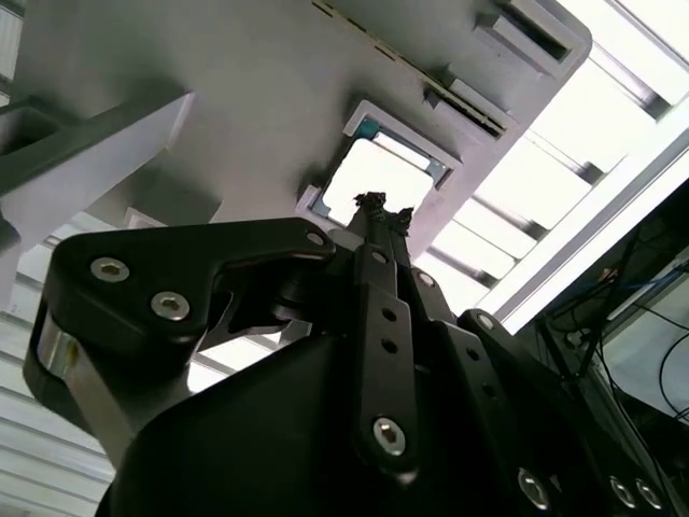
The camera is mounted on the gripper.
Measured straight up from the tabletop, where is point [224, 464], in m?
0.176
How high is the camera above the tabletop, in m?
0.209
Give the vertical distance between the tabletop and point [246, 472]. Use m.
0.177
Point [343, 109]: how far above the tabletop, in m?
0.000
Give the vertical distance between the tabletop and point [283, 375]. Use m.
0.157
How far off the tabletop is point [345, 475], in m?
0.174
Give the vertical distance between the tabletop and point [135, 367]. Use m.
0.160
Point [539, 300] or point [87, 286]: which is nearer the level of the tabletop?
point [539, 300]
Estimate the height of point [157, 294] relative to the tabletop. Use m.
0.150
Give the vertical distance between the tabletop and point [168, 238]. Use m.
0.132
